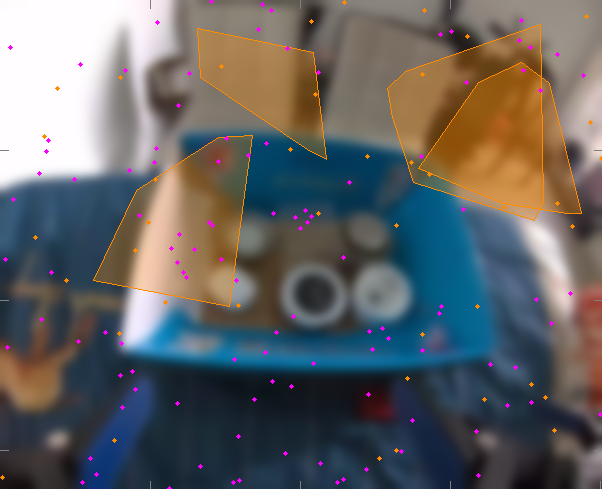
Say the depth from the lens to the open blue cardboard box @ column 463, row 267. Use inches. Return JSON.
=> {"result_in": 12.0}
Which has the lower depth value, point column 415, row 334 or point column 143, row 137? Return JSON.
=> {"result": "point column 415, row 334"}
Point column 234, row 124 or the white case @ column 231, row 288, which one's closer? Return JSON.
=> {"result": "white case @ column 231, row 288"}
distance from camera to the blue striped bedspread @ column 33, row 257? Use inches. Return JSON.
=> {"result_in": 12.6}
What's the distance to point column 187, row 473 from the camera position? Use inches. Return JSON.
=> {"result_in": 9.2}
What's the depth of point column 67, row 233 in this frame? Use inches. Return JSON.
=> {"result_in": 13.7}
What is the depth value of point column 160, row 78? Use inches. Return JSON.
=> {"result_in": 42.0}
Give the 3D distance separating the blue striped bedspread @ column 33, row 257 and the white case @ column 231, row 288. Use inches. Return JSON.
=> {"result_in": 12.3}
